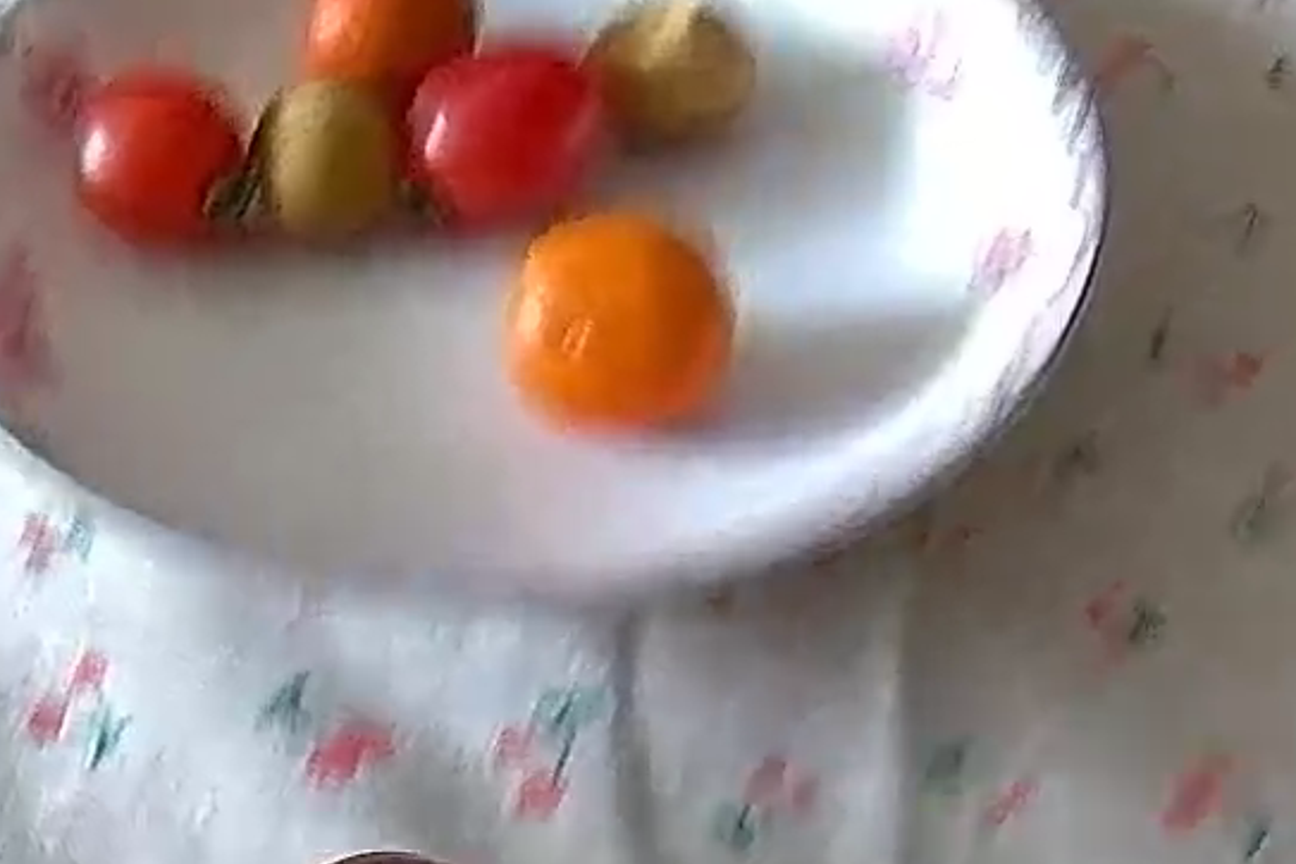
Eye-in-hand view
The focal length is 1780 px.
- In an upside-down mirrored copy of this picture, flipped only top to bottom, which half holds the part of the plate at (905,201): left or right?
- Right
- If the red fruit at (507,125) were used as a stand-in for the size of the plate at (905,201), would that overestimate or underestimate the size of the plate at (905,201)?
- Underestimate
